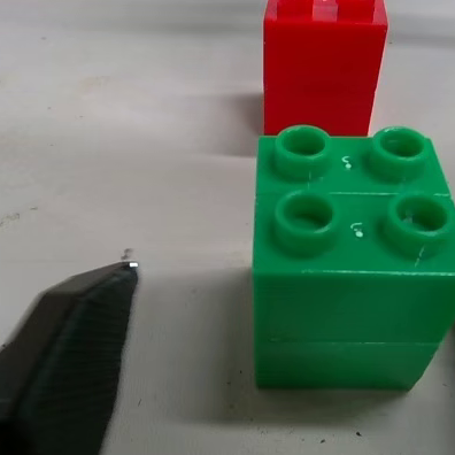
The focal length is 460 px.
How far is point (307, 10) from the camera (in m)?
0.114
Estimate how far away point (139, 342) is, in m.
0.094
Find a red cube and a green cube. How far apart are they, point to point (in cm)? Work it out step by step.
Red cube: pixel (326, 55), depth ≈ 11.8 cm
Green cube: pixel (362, 268), depth ≈ 6.6 cm
Offset across the image ≈ 5.4 cm
Depth offset = 11.8 − 6.6 = 5.2 cm
Total distance = √(offset across the image² + depth offset²) = √(5.4² + 5.2²) = 7.5 cm
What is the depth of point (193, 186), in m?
0.127
